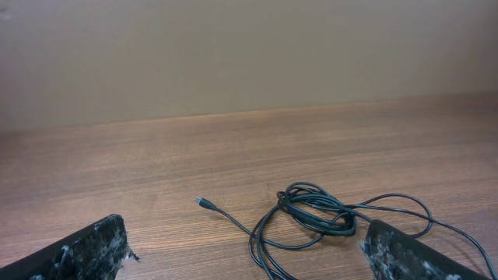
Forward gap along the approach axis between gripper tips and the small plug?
Around 19.1 cm.

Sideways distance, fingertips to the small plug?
Left: 5.8 cm.

